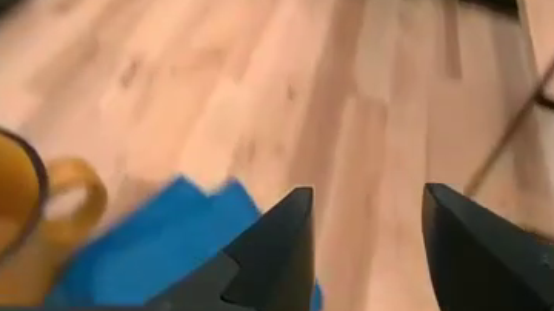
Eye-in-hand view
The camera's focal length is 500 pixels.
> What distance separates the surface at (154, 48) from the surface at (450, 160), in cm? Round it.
~33 centimetres
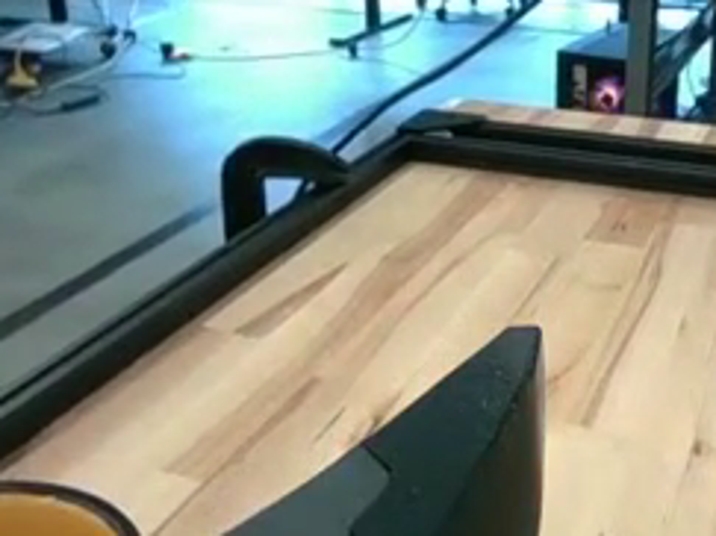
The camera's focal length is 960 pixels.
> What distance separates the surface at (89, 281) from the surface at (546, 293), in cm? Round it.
~217 centimetres
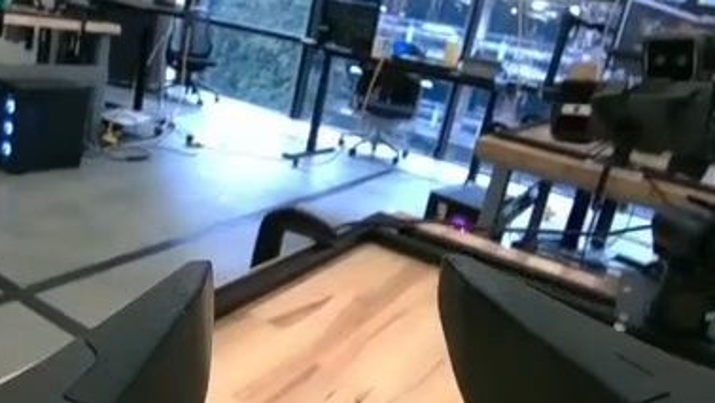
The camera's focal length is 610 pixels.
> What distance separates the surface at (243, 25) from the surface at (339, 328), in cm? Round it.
~515 centimetres
